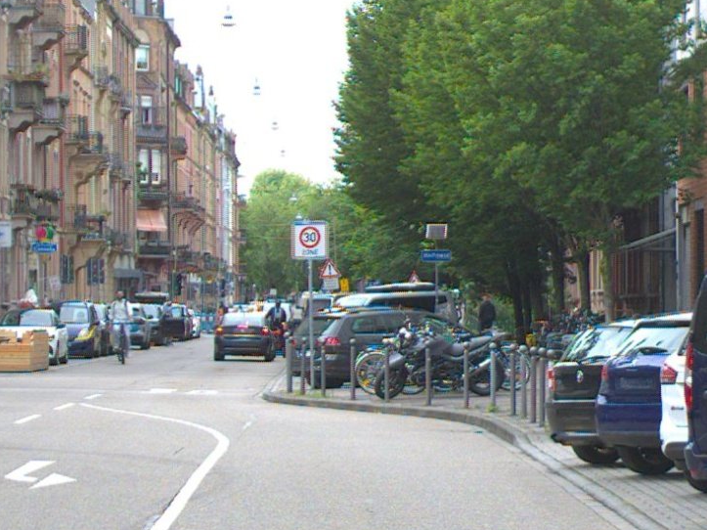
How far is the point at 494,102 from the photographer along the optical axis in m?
69.5

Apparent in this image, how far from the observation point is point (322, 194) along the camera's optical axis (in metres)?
59.2

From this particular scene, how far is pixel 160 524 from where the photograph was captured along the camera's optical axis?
23342mm

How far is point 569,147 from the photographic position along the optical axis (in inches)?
2656

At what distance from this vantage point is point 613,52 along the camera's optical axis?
2609 inches

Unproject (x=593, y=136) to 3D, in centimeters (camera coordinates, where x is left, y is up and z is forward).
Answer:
(-485, 259, 6800)

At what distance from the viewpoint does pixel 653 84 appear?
7149 centimetres

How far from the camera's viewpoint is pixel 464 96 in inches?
2979

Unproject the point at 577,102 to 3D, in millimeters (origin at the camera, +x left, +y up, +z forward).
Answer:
(-4528, 3270, 67741)

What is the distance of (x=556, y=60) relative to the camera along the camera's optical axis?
68659 mm

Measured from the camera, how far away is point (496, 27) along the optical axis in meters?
69.8
